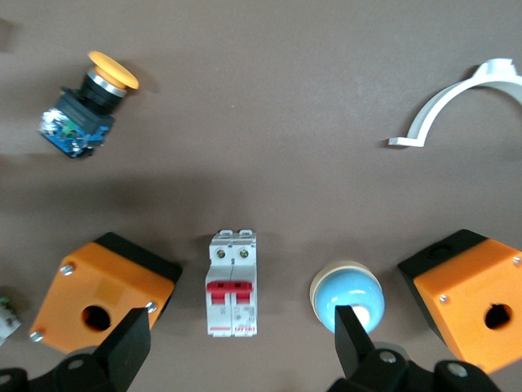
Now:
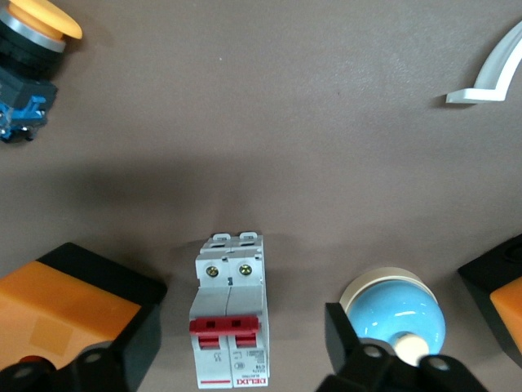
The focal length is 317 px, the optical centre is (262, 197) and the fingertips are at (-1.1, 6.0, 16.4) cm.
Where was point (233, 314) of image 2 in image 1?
[235, 280]
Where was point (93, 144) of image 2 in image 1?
[136, 160]
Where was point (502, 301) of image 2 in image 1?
[421, 284]
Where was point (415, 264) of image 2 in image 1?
[366, 258]
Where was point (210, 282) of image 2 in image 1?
[219, 262]
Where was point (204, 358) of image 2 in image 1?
[213, 311]
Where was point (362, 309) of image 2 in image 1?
[326, 288]
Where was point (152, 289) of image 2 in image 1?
[173, 270]
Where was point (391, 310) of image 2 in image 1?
[347, 290]
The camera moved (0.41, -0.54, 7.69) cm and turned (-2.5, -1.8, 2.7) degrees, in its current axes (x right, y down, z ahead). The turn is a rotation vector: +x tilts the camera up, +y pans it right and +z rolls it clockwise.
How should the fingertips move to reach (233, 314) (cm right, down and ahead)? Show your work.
In image 1: (235, 280)
Lens distortion: small
Corrected for the turn = (235, 280) rotated by (2.5, 1.8, -2.7) degrees = (249, 266)
Parallax in y = 266 - 314 = -48 px
Pixels from centre = 266 - 197 = 69 px
Depth = (focal length · move down - pixels from centre · move ahead) / parallax = (317 · (-0.54) - 69 · 7.69) / (-48) = (-171.18 - 530.61) / (-48) = -701.79 / (-48) = 14.6 cm
Right of the camera = (x - centre x) · depth / focal length = (233 - 262) · 14.6 / 317 = -1.3 cm
Down from the camera = (y - centre y) · depth / focal length = (314 - 197) · 14.6 / 317 = 5.4 cm
From the fingertips = (right, down, depth) - fingertips = (-1.3, 5.4, 14.6) - (-1.1, 6.0, 16.4) = (-0.2, -0.6, -1.8) cm
Between the fingers? yes
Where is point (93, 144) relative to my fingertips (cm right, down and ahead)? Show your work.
In image 1: (136, 160)
Lens distortion: small
Corrected for the turn = (136, 160) rotated by (2.5, 1.8, -2.7) degrees = (145, 152)
Parallax in x = 145 - 93 = 52 px
Pixels from centre = 145 - 262 = -117 px
Depth = (focal length · move right - pixels from centre · move ahead) / parallax = (317 · 0.41 - (-117) · 7.69) / 52 = (129.97 - (-899.73)) / 52 = 1029.7 / 52 = 19.8 cm
Right of the camera ≈ -10.7 cm
Down from the camera ≈ -3.4 cm
From the fingertips = (right, down, depth) - fingertips = (-10.7, -3.4, 19.8) - (-1.1, 6.0, 16.4) = (-9.6, -9.4, 3.4) cm
Between the fingers? no
